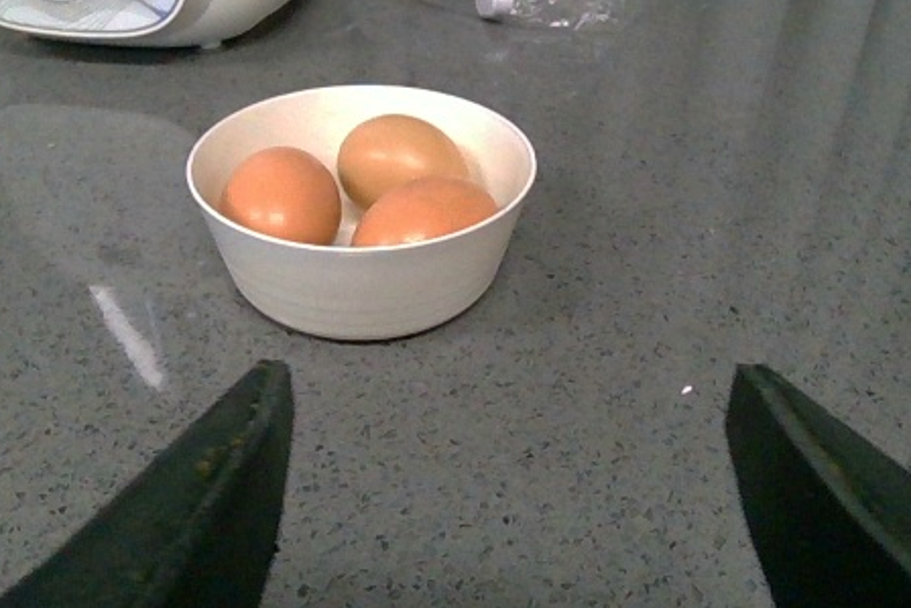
Query: What's the approach-axis offset to the white bowl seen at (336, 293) from the fingertips? Use cm.
Result: 12.4 centimeters
Query: Give the along-axis distance from the fingertip plane to the orange-brown egg seen at (391, 151). Use cm.
Result: 19.4 centimeters
Query: Is the orange-brown egg seen at (391, 151) left or right of the robot hand?
Result: left
